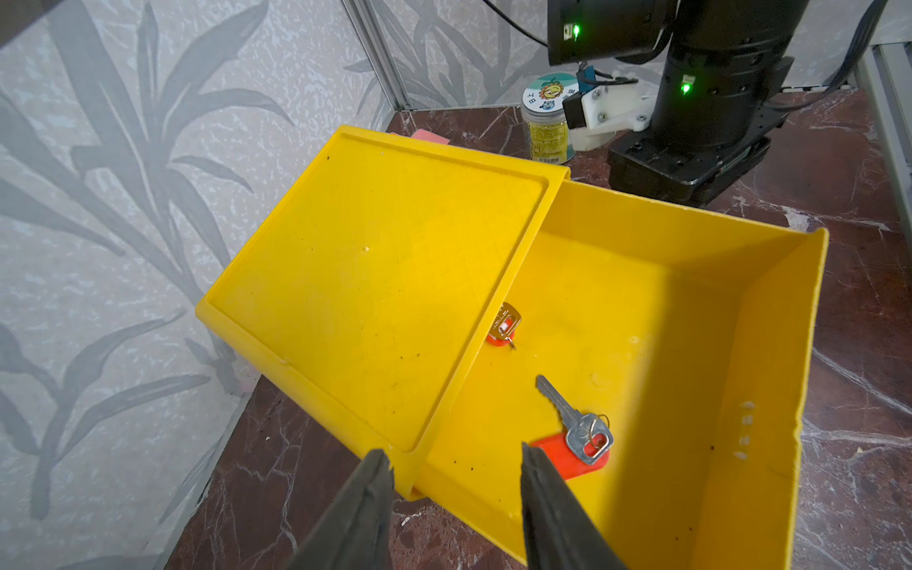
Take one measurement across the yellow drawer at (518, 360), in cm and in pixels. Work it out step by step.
Actual size ≈ 33.3 cm
Endpoints: (201, 300), (802, 414)
Size in the image = √((802 - 201)² + (414 - 300)²) = 612 px
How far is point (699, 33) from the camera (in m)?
0.18
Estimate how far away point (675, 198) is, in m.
0.22
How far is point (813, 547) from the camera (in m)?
0.25
